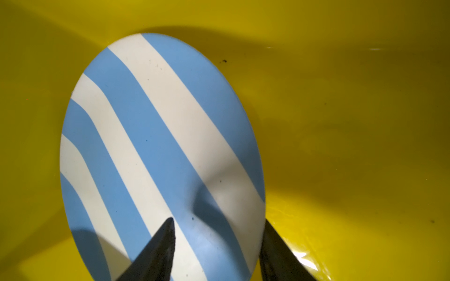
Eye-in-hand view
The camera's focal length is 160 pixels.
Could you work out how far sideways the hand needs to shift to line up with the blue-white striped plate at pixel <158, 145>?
40 millimetres to the left
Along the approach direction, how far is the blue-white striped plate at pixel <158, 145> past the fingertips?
38 millimetres
